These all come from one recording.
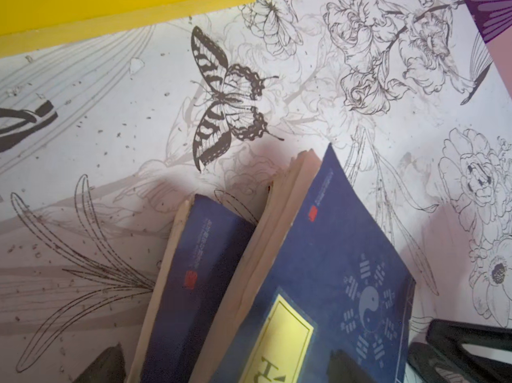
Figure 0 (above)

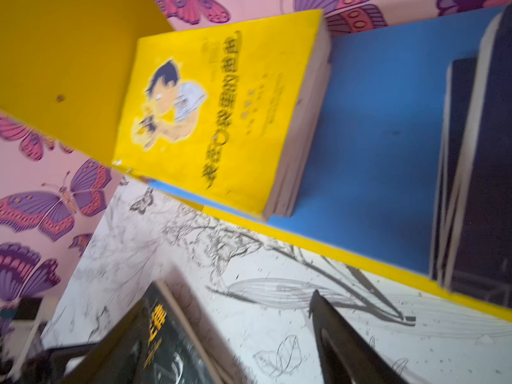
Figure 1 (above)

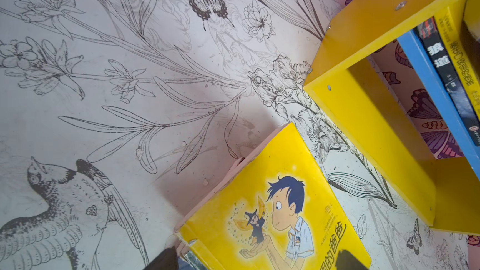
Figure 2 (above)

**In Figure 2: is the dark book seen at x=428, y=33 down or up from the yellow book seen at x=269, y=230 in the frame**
up

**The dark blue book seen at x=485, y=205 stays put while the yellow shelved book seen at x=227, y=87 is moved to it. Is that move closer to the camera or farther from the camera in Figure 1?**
closer

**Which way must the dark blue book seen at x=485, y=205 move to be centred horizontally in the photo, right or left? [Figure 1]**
left

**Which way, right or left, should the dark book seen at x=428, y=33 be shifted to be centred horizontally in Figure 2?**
left

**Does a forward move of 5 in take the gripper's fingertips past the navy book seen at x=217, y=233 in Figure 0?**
yes

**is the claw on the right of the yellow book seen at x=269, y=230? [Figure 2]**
no

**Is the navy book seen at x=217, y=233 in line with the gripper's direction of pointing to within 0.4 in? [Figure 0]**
no

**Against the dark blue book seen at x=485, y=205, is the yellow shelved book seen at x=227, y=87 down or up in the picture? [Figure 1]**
up

